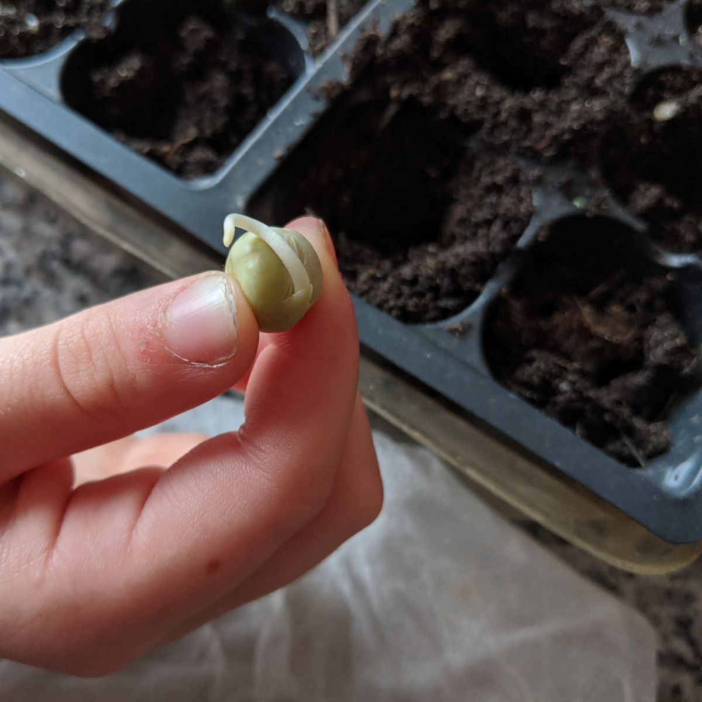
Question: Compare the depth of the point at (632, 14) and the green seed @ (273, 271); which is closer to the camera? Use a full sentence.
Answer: Comparing the point at (632, 14) with the green seed @ (273, 271), the nearer to the camera is the green seed @ (273, 271).

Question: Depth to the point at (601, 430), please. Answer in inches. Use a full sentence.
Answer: The point at (601, 430) is at a depth of 4.7 in.

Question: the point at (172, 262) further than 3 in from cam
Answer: yep

